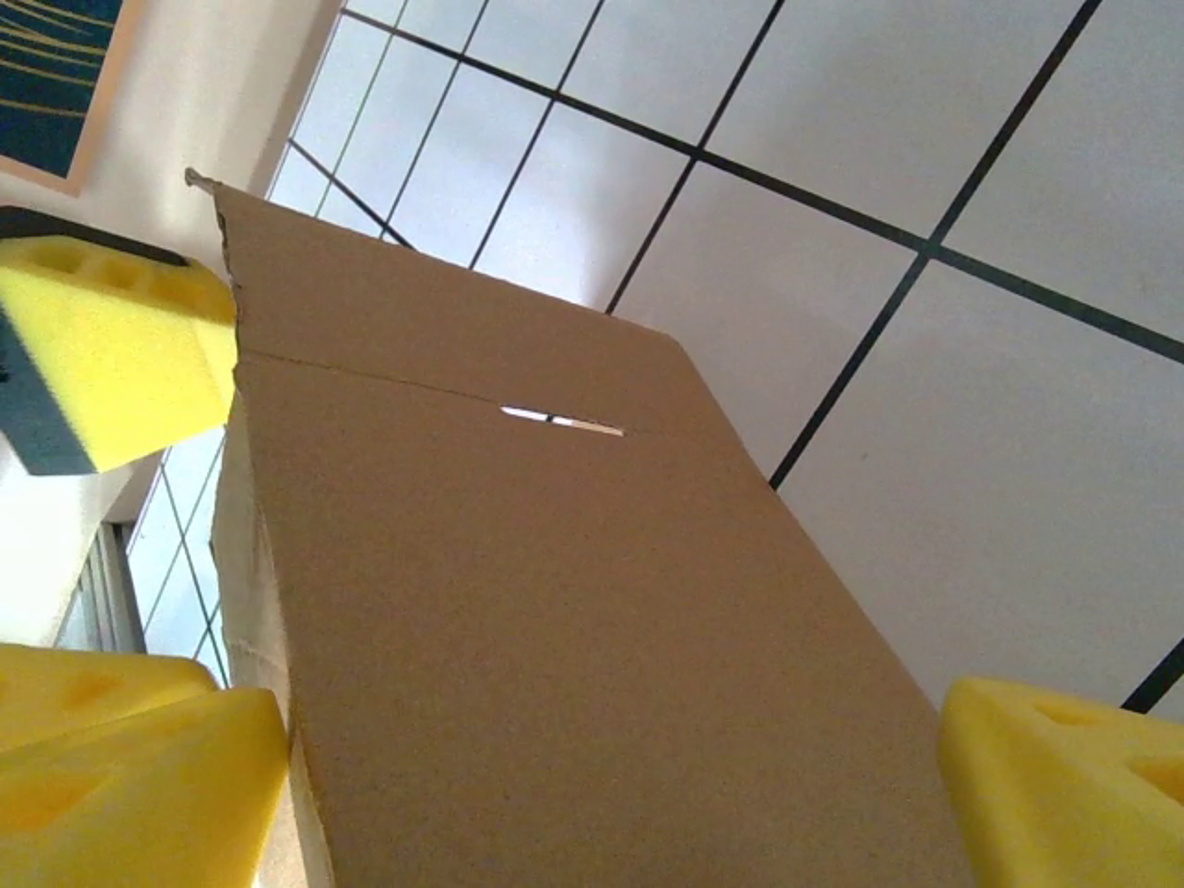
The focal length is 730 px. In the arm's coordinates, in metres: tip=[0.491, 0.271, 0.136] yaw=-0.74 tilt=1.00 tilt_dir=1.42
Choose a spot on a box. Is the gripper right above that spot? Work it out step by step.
Box: pixel (574, 657)
Spot straight below the gripper: (892, 701)
Offset right in the picture ≈ -0.022 m
Offset up in the picture ≈ 0.009 m
Picture right, in the arm's axes = (cos(yaw), sin(yaw)) = (cos(-0.74), sin(-0.74)) = (0.738, -0.674)
Picture up, in the arm's axes = (-sin(yaw), cos(yaw)) = (0.674, 0.738)
Move = offset right × picture right + offset up × picture up = -0.022 × (0.738, -0.674) + 0.009 × (0.674, 0.738) = (-0.010, 0.021) m
New position = tip + move = (0.491, 0.271) + (-0.010, 0.021) = (0.481, 0.292) m
Length of the move = √((-0.010)² + 0.021²) = 0.023 m
Lined up (within 0.02 m)? 0.023 ≥ 0.02, so no
